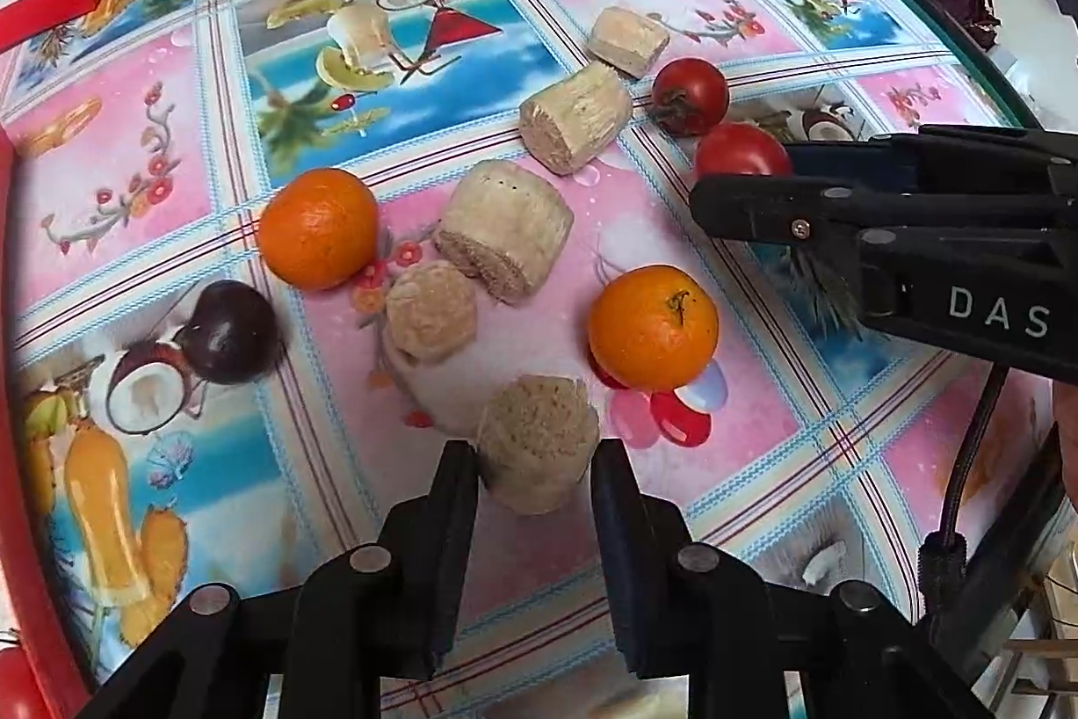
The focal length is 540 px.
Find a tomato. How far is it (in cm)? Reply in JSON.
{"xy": [688, 93], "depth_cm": 17.5}
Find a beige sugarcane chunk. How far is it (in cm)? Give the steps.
Pixel: (502, 228)
Endpoints: (448, 199), (556, 258)
Size in pixels = √((556 − 448)² + (258 − 199)²) = 123 px
Real size ≈ 3.3 cm
Distance from the camera = focal length × real size ÷ size in pixels = 540 × 3.3 ÷ 123 = 14.5 cm
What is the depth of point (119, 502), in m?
0.119
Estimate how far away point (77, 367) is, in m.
0.132
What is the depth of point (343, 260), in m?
0.139
